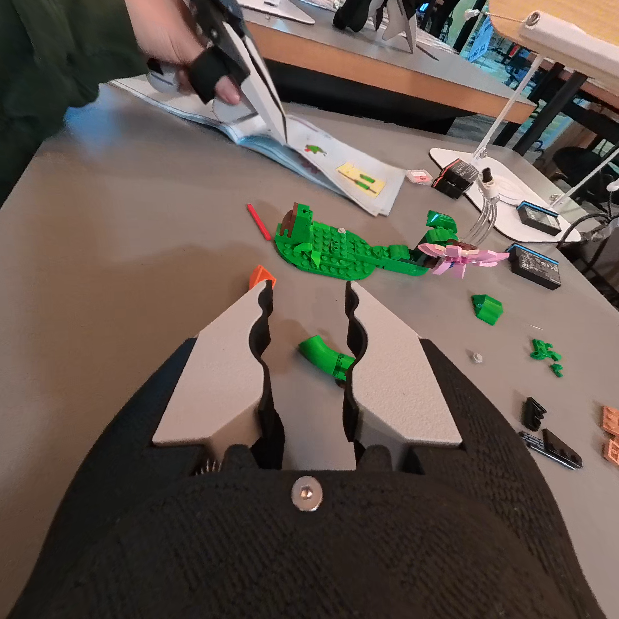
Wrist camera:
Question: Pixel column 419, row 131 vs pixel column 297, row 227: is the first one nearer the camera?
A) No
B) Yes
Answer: A)

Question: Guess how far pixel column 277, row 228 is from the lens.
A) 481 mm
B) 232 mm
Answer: B)

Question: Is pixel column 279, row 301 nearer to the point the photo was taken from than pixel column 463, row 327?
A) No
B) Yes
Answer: B)

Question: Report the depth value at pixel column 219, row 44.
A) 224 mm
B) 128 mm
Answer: A)

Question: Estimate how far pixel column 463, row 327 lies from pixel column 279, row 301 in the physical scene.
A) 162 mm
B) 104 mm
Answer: A)

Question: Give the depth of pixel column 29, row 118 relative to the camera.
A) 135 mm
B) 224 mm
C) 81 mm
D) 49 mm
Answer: B)

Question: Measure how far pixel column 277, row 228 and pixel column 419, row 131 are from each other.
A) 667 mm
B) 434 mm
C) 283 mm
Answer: B)

